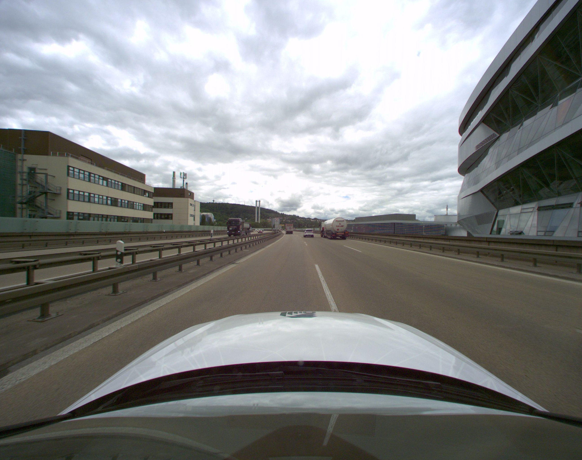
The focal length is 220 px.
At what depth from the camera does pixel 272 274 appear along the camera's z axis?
24.6ft

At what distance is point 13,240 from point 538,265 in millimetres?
27783

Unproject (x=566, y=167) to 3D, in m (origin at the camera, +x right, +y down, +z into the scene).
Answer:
(33.69, -7.54, 27.04)

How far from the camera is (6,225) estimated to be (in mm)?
14512

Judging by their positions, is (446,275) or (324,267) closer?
(446,275)

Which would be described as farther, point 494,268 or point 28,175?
point 28,175

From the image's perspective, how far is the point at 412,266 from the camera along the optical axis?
29.2ft

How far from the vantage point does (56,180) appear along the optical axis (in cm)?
4006

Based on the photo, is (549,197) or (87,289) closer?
(87,289)

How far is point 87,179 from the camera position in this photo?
148 ft

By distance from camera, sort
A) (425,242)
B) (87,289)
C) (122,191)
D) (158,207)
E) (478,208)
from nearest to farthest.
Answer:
(87,289)
(425,242)
(478,208)
(122,191)
(158,207)

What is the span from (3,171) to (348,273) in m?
60.5

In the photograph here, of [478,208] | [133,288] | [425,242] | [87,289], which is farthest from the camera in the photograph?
[478,208]

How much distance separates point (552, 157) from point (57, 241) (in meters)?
53.7

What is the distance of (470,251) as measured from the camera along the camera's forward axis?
1288cm

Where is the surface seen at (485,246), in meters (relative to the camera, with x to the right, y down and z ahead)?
(8.99, 0.83, 10.27)

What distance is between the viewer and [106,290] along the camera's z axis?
16.8 ft

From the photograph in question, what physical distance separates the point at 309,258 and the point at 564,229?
37.4 m

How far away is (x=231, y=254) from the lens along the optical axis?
12.8 meters

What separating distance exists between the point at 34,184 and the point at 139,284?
54.1 m

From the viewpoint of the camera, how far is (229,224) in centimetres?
4294

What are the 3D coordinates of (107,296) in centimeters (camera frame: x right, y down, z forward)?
(-401, 144, 467)

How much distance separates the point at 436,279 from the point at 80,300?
29.2 ft
